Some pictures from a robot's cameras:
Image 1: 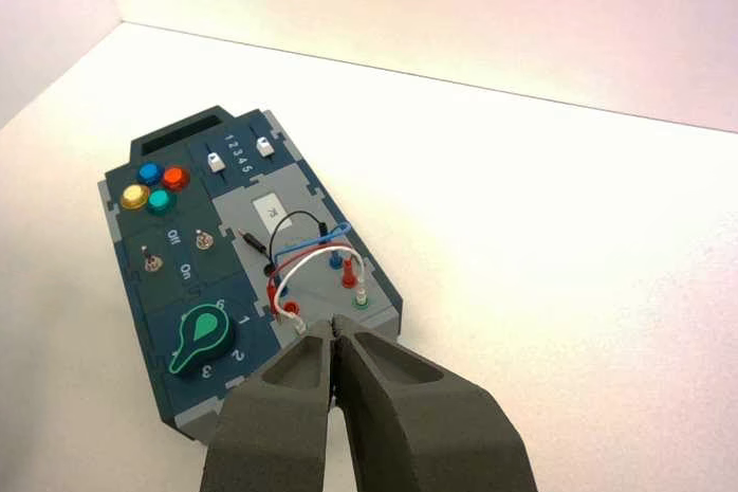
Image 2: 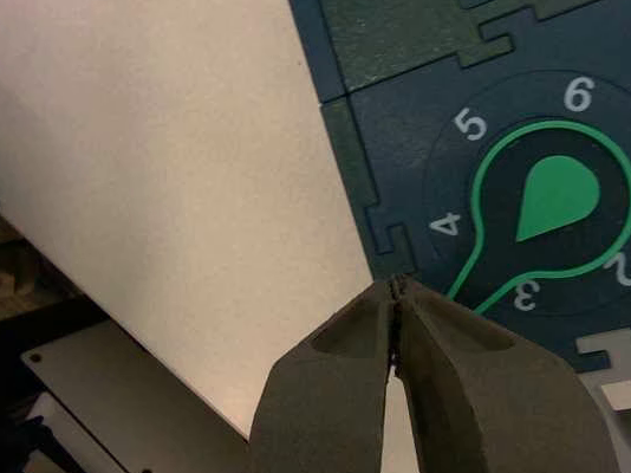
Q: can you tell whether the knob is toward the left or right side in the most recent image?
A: Right.
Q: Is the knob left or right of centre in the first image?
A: Left.
